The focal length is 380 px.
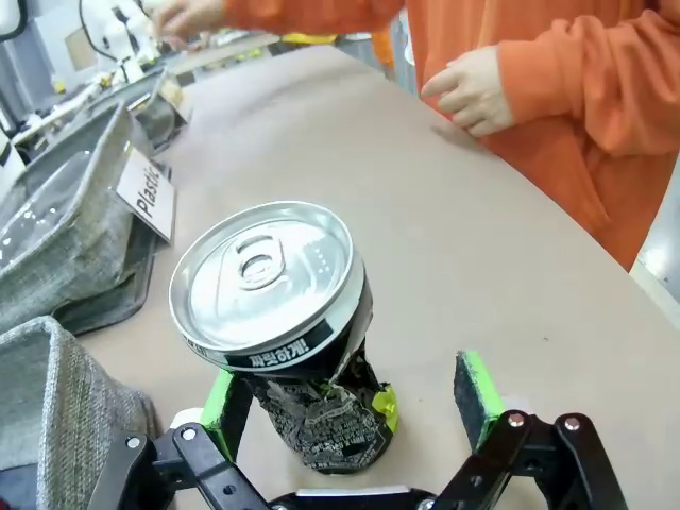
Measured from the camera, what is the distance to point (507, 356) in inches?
8.26

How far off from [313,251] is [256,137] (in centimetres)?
43.5

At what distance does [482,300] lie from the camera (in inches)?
9.58

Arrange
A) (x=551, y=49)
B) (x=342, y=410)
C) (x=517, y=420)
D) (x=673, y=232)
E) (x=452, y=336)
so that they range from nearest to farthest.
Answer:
(x=517, y=420) → (x=342, y=410) → (x=452, y=336) → (x=551, y=49) → (x=673, y=232)

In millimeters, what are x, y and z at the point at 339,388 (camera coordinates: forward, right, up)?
(140, -1, -47)

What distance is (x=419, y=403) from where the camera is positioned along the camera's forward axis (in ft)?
0.662

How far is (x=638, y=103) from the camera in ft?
0.771

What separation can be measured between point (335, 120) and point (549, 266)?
0.342m

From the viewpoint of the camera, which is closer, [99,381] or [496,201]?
[99,381]

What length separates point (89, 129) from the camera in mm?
422

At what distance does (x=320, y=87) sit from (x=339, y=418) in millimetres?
577

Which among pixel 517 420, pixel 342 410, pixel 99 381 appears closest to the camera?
pixel 517 420

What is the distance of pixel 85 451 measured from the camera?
132 mm

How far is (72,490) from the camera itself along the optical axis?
110mm

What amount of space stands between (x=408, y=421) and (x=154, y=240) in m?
0.297

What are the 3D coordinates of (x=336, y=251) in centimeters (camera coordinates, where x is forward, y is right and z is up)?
(11.0, -0.1, 0.3)

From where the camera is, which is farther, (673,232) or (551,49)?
(673,232)

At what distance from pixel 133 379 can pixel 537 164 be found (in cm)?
42.4

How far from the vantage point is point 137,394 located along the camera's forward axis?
8.17 inches

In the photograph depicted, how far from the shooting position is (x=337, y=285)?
10.2 centimetres

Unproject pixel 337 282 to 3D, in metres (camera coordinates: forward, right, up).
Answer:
(0.103, -0.001, -0.005)

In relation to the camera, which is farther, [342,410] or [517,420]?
[342,410]

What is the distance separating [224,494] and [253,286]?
0.056 meters
